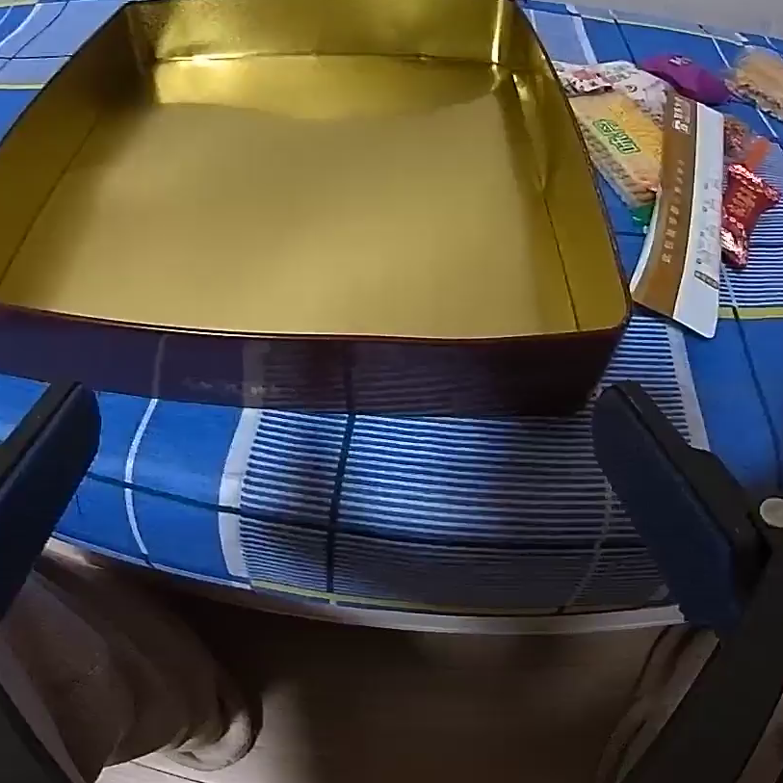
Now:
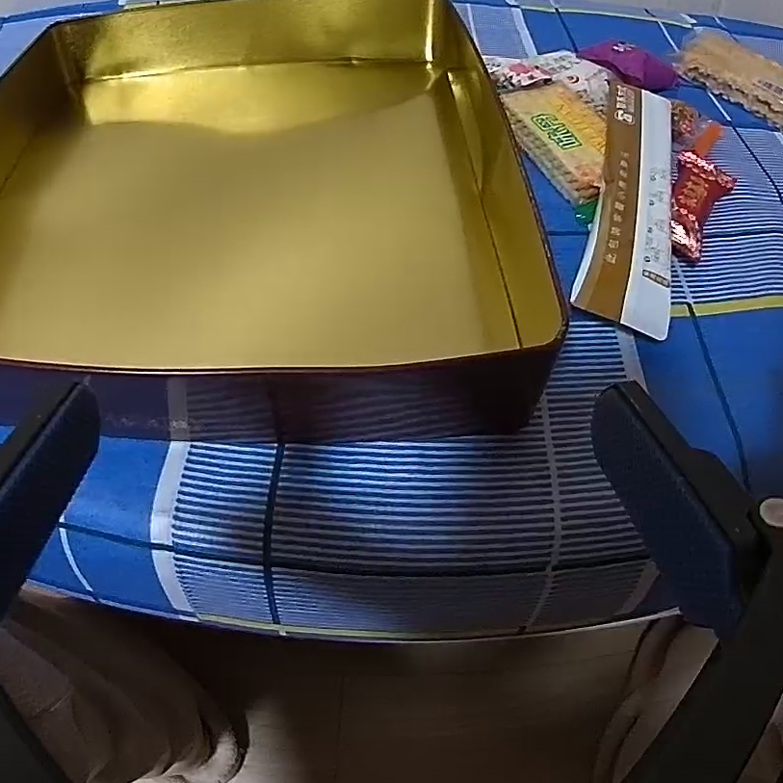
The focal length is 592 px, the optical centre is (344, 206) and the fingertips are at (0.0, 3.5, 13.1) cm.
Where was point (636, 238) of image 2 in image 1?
[690, 241]
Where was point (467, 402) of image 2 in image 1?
[527, 382]
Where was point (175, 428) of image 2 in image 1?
[251, 393]
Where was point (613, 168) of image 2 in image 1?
[669, 174]
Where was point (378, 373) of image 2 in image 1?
[446, 347]
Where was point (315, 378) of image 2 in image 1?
[386, 349]
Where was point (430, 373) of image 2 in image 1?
[492, 351]
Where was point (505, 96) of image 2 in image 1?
[570, 100]
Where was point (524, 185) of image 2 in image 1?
[592, 184]
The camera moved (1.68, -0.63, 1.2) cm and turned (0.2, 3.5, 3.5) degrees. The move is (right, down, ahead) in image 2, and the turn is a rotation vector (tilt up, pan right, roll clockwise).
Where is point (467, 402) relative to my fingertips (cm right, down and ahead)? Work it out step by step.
In image 1: (527, 382)
Lens distortion: too large to triangulate
Depth by eye ≈ 17.9 cm
Right of the camera ≈ 3.9 cm
Down from the camera ≈ 6.2 cm
From the fingertips = (right, down, depth) - fingertips = (3.9, 6.2, 17.9) - (0.0, 3.5, 13.1) = (3.9, 2.7, 4.8) cm
Between the fingers? no
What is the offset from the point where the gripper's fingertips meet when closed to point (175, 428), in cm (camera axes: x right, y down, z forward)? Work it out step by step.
In image 1: (251, 393)
Lens distortion: too large to triangulate
Depth by eye ≈ 19.1 cm
Right of the camera ≈ -5.9 cm
Down from the camera ≈ 7.8 cm
From the fingertips = (right, down, depth) - fingertips = (-5.9, 7.8, 19.1) - (0.0, 3.5, 13.1) = (-5.9, 4.3, 6.0) cm
Between the fingers? no
